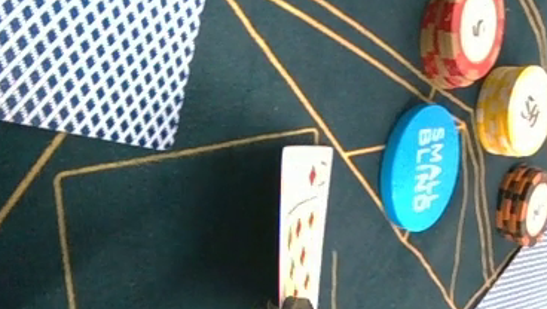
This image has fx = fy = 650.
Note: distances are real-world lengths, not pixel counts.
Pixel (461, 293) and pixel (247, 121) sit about 167 millimeters from each other.
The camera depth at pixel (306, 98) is 204 millimeters.
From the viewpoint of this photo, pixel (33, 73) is 142 millimeters away.
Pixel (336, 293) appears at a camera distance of 228 millimeters.
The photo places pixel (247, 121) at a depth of 188 millimeters.
